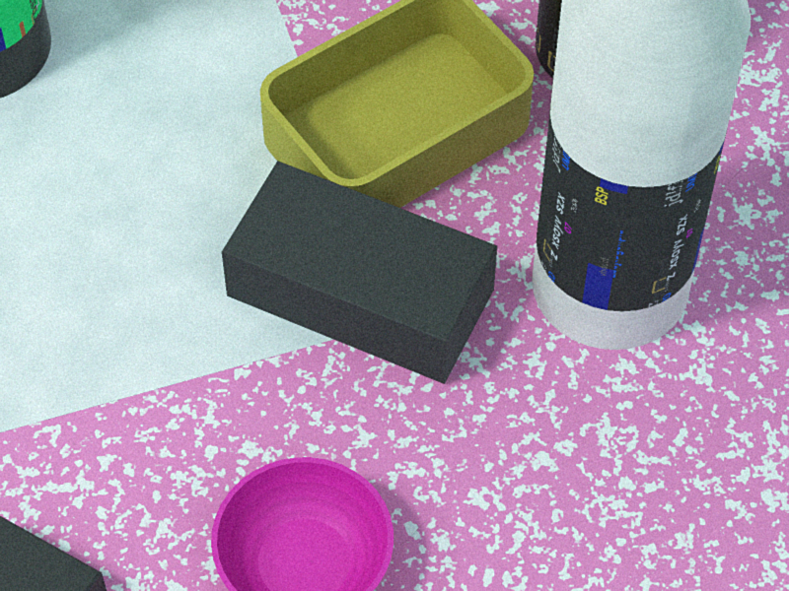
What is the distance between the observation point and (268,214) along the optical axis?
113.8cm

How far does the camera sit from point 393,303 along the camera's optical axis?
1.11m

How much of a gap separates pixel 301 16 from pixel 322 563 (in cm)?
36.7

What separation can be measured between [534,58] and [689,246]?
21.7 cm

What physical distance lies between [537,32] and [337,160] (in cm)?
14.2

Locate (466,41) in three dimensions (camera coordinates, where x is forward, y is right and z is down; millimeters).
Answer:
(1250, 43, -152)

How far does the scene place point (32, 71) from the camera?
4.070 ft

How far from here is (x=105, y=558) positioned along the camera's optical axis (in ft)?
3.54

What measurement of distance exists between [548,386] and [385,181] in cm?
14.7

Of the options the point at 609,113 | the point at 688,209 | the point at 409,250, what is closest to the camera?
the point at 609,113

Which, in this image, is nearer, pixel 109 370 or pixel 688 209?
pixel 688 209

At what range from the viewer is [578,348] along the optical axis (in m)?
1.15

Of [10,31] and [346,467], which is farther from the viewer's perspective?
[10,31]

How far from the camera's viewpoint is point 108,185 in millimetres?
1205

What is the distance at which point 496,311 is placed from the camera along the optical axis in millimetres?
1161

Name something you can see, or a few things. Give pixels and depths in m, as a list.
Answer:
- box (360,271): 1.119 m

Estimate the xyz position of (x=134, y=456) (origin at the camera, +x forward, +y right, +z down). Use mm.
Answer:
(1112, -138, 86)

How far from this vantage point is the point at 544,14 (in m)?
1.21
